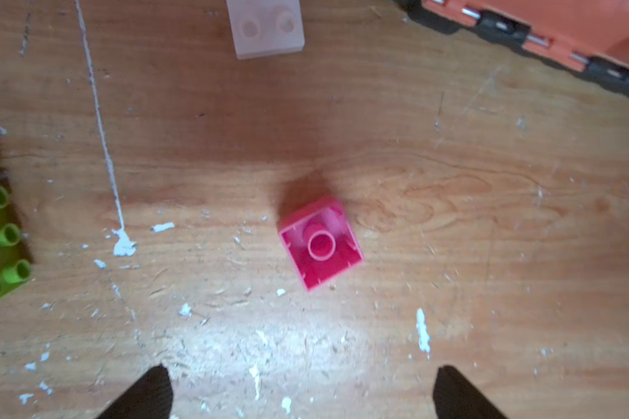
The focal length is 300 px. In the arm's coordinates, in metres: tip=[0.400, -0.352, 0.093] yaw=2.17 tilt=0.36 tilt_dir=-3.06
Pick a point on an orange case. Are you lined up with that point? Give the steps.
Orange case: at (565, 8)
Spot straight below the gripper: (276, 285)
Offset right in the image ≈ 0.108 m
Offset up in the image ≈ 0.117 m
Image right, in the arm's axes = (cos(yaw), sin(yaw)) = (cos(2.17), sin(2.17)) = (-0.564, 0.826)
Image up, in the arm's axes = (-sin(yaw), cos(yaw)) = (-0.826, -0.564)
Move = offset right × image right + offset up × image up = 0.108 × (-0.564, 0.826) + 0.117 × (-0.826, -0.564) = (-0.158, 0.023) m
Target = tip + move = (0.400, -0.352) + (-0.158, 0.023) = (0.242, -0.329) m
Distance to move = √((-0.158)² + 0.023²) = 0.160 m
Lined up (within 0.02 m)? 0.160 ≥ 0.02, so no
